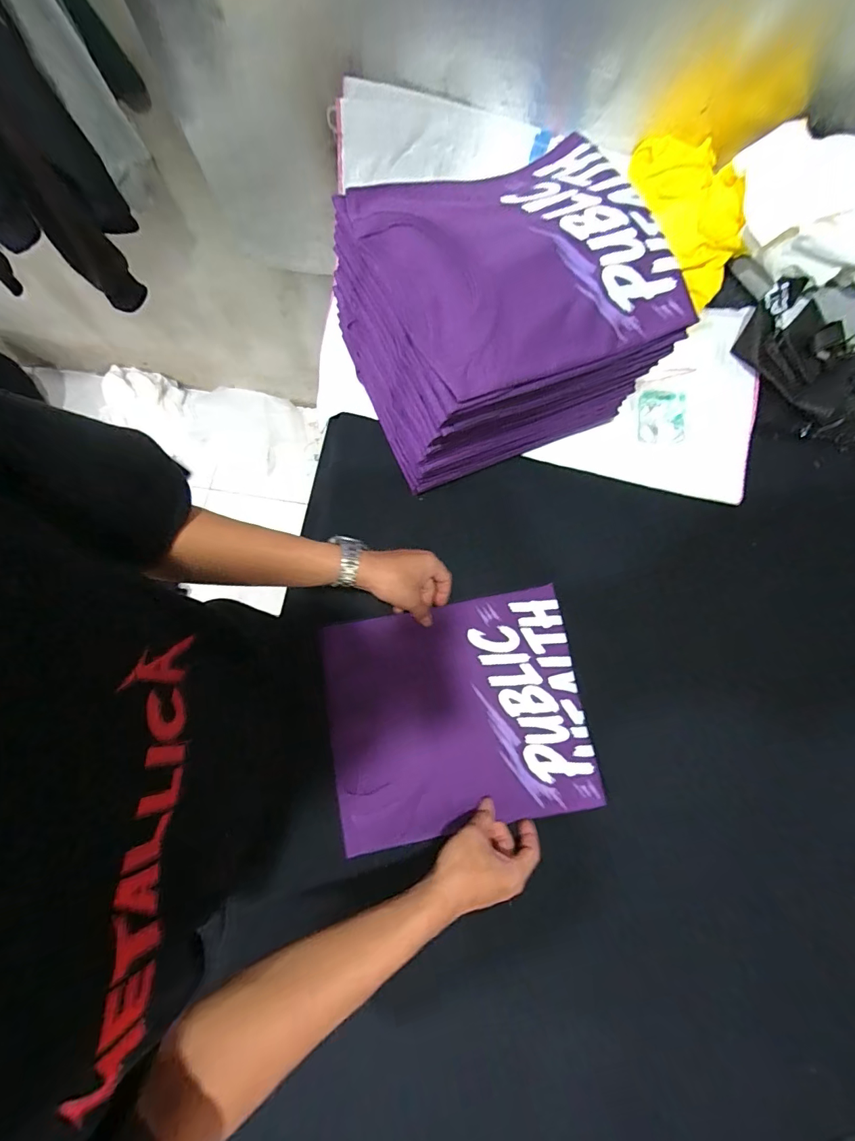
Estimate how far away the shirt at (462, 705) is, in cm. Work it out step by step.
Opposite edges: (330, 743), (578, 691)
Real span ≈ 33.0 cm
Apparent span = sqrt((578 - 330)^2 + (743 - 691)^2) = 253 px
Focal length ≈ 440 px
Depth = focal length * real span / apparent span = 440 * 33.0 / 253 = 57.4 cm
